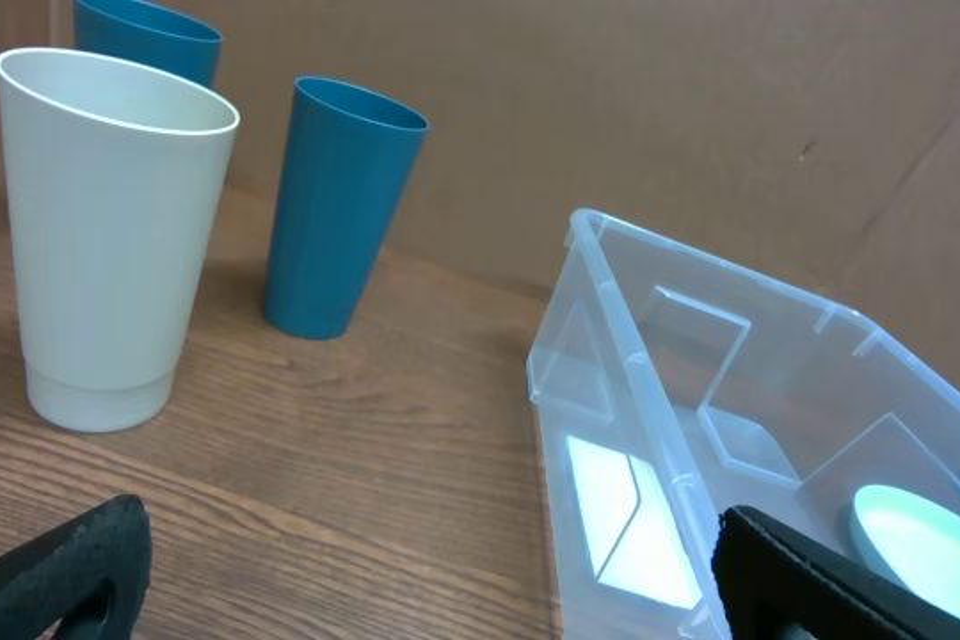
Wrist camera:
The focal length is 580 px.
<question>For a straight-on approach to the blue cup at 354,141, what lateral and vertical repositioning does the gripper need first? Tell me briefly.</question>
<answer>0.049 m to the left and 0.018 m up, roughly.</answer>
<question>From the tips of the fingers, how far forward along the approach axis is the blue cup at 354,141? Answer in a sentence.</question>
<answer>The blue cup at 354,141 is 0.281 m ahead.</answer>
